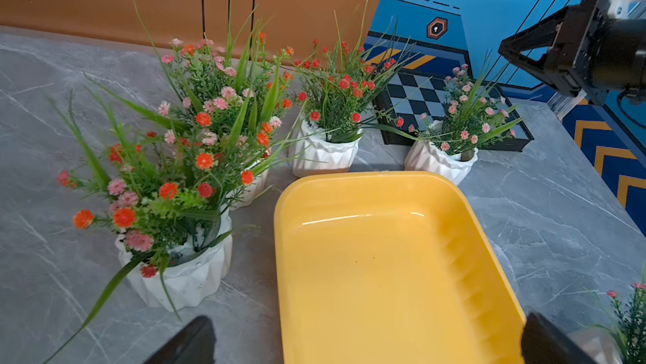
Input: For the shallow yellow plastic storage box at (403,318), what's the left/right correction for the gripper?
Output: Close to 3.8 cm right.
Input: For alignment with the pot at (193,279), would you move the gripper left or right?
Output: Left!
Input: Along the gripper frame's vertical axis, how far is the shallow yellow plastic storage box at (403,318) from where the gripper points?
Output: Go 23.7 cm down.
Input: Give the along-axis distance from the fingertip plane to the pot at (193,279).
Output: Approx. 13.2 cm.
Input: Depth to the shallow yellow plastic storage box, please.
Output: Somewhere near 36.5 cm.
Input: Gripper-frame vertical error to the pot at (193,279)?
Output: Move 12.4 cm down.
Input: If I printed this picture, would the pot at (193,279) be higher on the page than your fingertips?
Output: Yes.
